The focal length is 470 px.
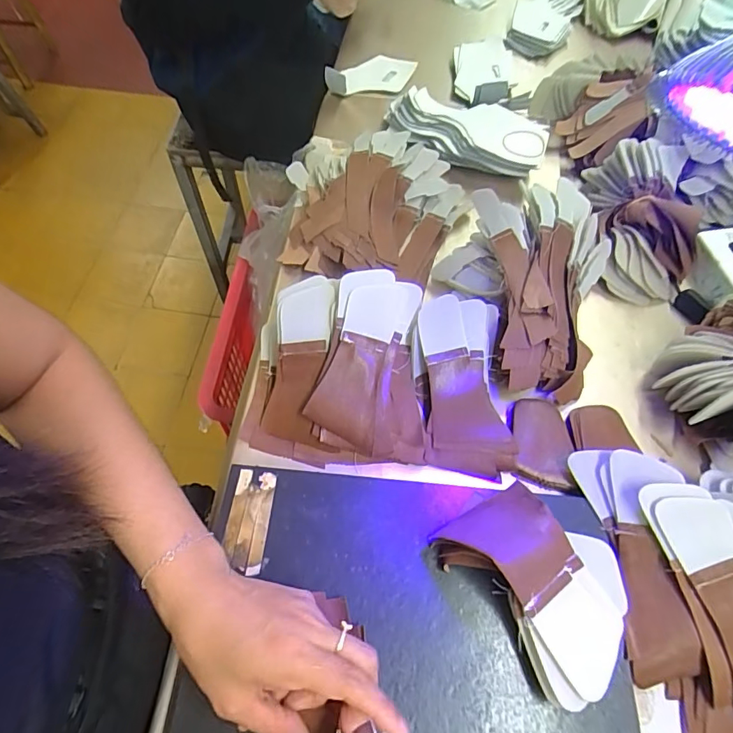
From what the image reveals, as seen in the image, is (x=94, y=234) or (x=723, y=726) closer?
(x=723, y=726)

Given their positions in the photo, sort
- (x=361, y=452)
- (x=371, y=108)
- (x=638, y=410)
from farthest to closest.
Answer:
(x=371, y=108), (x=638, y=410), (x=361, y=452)

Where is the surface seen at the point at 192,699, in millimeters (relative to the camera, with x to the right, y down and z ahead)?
(-114, 219, 311)

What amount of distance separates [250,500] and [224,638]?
0.381 feet

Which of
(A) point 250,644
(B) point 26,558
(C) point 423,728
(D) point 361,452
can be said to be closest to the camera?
(B) point 26,558

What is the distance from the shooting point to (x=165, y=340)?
132.6cm

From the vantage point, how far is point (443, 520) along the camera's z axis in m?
0.373

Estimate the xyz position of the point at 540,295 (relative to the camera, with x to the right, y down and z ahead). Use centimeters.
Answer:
(16.7, -6.8, 45.3)

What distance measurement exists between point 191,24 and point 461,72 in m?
0.411

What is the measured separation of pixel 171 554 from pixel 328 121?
56.7 cm

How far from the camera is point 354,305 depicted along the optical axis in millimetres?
415

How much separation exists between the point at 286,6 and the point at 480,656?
2.903 ft

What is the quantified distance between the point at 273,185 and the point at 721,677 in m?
0.730

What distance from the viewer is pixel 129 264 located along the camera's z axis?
143.2 centimetres

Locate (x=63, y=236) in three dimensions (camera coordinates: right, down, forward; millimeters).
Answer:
(-950, -407, 1480)

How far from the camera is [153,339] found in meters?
1.331

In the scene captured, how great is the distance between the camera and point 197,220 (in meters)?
1.093

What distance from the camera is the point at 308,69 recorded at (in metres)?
0.865

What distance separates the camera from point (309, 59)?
84.5cm

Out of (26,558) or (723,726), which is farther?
(723,726)

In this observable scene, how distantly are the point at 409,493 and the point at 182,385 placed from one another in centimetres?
102.3

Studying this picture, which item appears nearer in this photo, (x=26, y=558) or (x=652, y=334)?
(x=26, y=558)

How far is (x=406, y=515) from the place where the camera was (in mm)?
373
